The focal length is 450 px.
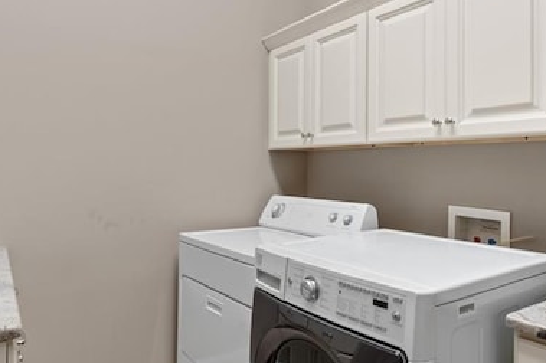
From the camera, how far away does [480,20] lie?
1.50 m

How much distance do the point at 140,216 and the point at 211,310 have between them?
607 mm

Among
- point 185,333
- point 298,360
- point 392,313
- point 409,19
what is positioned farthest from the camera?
point 185,333

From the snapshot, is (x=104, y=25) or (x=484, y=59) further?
(x=104, y=25)

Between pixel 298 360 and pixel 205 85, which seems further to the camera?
pixel 205 85

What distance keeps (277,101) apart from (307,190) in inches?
23.7

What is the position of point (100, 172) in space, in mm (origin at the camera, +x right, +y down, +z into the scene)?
(-798, -44, 2045)

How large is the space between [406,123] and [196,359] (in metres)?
1.36

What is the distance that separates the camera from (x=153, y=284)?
7.26 ft

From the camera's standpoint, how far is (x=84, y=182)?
201 centimetres

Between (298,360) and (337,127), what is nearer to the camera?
(298,360)

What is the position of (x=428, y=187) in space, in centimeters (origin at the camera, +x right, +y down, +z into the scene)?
(71, 3, 206)

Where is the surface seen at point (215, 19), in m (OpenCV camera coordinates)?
(-0.31, -0.87, 2.37)

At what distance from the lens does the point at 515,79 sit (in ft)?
4.63

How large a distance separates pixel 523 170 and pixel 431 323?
0.97 metres

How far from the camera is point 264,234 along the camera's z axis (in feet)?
7.18

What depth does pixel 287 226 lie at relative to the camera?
2263mm

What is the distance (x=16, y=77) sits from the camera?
1845mm

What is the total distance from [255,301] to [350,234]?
1.89 ft

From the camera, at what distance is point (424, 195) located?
208 cm

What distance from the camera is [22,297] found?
1.89 meters

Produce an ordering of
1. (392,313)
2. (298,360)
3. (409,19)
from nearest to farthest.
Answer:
(392,313) → (298,360) → (409,19)

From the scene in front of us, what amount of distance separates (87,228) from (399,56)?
61.1 inches
